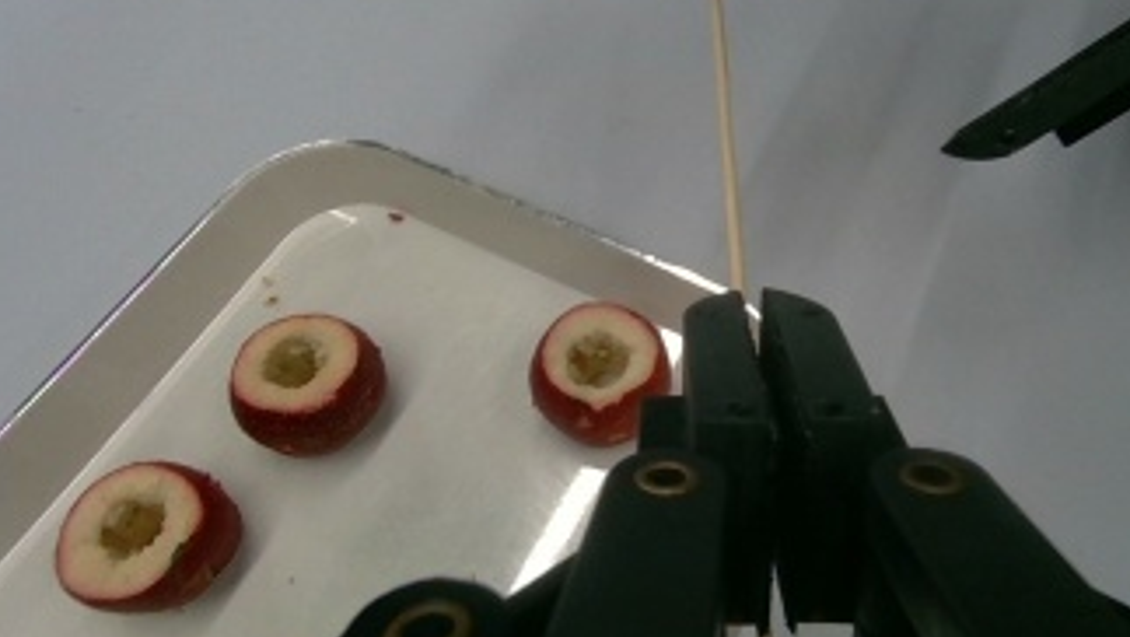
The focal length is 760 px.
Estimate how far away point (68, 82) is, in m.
0.23
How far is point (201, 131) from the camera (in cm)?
22.0
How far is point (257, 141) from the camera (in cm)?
21.9
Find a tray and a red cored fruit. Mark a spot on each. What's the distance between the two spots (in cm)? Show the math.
Tray: pixel (355, 232), depth ≈ 20.0 cm
Red cored fruit: pixel (155, 523), depth ≈ 15.2 cm
Difference in the image plane ≈ 6.7 cm
Depth difference = 20.0 - 15.2 = 4.8 cm
Total distance = √(difference in the image plane² + depth difference²) = √(6.7² + 4.8²) = 8.2 cm
